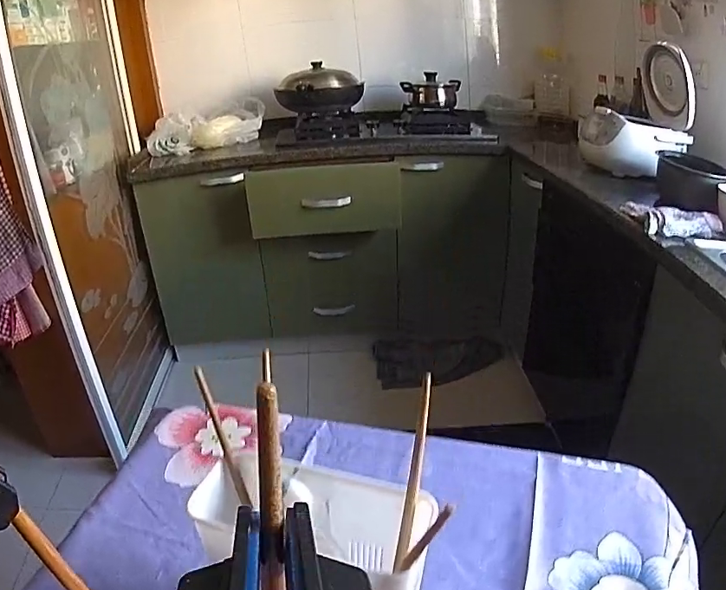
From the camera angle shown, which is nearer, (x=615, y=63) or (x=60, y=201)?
(x=60, y=201)

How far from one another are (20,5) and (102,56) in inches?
20.09

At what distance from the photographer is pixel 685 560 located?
40.3cm

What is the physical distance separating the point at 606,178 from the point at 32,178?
56.55 inches

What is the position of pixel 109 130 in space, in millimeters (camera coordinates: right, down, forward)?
(-807, -585, 1587)

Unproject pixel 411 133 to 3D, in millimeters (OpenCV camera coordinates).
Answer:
(180, -561, 1800)

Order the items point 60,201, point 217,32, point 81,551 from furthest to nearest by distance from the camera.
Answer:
1. point 217,32
2. point 60,201
3. point 81,551

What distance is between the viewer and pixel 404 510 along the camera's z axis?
0.954ft

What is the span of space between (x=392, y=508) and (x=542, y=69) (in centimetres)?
228.0

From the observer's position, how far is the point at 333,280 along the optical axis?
6.203ft

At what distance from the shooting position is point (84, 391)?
136.4 cm

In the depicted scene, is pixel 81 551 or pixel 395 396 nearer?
pixel 81 551

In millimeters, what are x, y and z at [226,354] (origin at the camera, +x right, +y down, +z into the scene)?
(-530, 229, 2026)

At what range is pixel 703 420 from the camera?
30.80 inches

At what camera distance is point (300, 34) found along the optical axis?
2.017 m

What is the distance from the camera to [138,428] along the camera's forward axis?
161.9cm

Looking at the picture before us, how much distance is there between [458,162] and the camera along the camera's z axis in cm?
172.6

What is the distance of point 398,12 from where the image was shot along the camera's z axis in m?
2.015

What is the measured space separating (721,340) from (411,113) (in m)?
1.469

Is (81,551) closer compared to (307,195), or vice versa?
(81,551)

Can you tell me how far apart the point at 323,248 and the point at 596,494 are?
4.702 ft

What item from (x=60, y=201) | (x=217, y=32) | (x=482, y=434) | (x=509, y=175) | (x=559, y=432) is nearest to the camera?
(x=60, y=201)

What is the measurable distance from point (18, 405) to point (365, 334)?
1431mm
